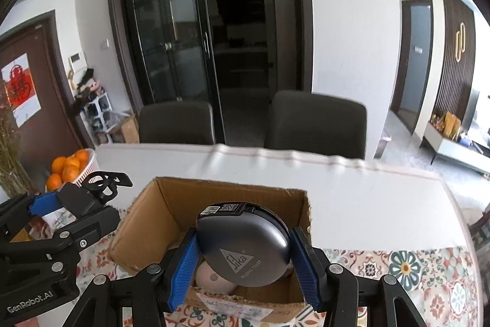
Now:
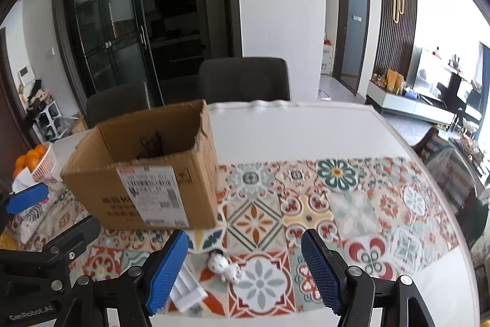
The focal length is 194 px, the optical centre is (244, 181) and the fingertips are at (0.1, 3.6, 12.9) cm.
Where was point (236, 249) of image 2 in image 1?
out of view
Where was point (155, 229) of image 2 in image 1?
[216, 312]
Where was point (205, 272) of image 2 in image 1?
out of view
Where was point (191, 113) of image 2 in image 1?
[287, 200]
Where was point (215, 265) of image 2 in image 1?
out of view
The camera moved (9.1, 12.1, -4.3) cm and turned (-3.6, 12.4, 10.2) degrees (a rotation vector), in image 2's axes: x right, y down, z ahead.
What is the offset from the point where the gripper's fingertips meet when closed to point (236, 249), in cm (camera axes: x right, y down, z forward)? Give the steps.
Same point in image 1: out of view, so can't triangulate
Depth ≈ 28.6 cm
Right of the camera ≈ -1.2 cm
Down from the camera ≈ 10.4 cm
From the fingertips = (right, down, depth) - fingertips = (-1.2, 10.4, 28.6) - (0.1, 3.6, 12.9) = (-1.3, 6.8, 15.7) cm
Between the fingers? no
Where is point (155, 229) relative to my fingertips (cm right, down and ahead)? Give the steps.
Same point in image 1: (216, 312)
Lens distortion: too large to triangulate
Depth ≈ 30.0 cm
Right of the camera ≈ -15.2 cm
Down from the camera ≈ 8.2 cm
From the fingertips = (right, down, depth) - fingertips = (-15.2, 8.2, 30.0) - (0.1, 3.6, 12.9) = (-15.3, 4.6, 17.1) cm
Between the fingers? no
